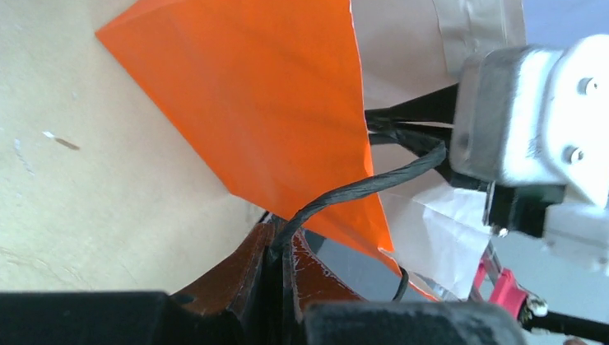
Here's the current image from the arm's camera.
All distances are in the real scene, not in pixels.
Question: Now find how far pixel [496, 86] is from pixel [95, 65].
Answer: 30.6 cm

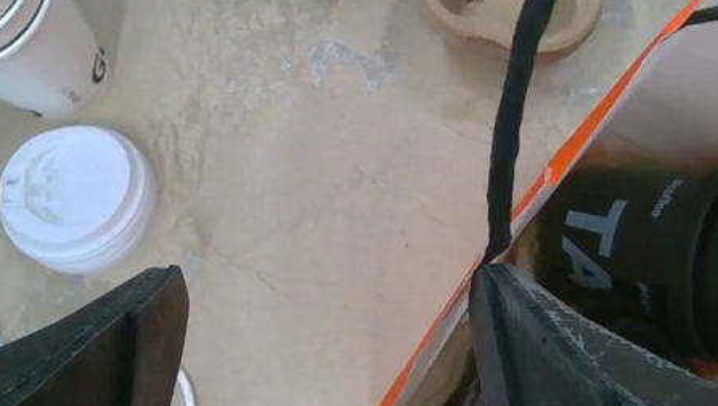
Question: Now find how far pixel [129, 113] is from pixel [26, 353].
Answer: 37.7 cm

